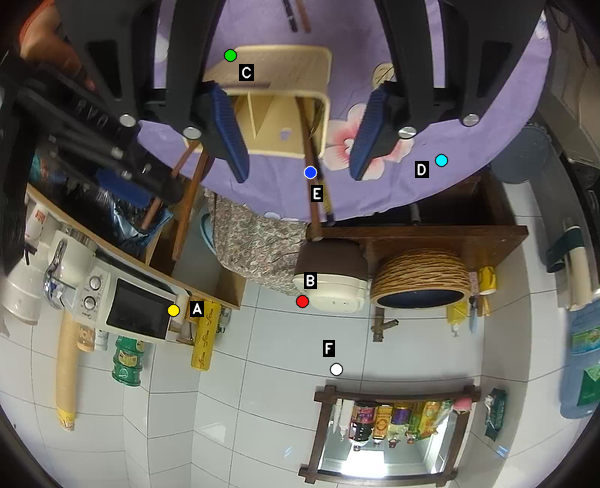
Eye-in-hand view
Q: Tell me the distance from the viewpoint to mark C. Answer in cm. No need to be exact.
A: Around 24cm
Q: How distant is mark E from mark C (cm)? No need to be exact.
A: Around 23cm
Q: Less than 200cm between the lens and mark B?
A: Yes
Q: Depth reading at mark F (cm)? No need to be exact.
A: Around 92cm
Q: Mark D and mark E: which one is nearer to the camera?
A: Mark E
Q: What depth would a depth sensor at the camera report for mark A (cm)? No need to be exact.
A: Around 89cm
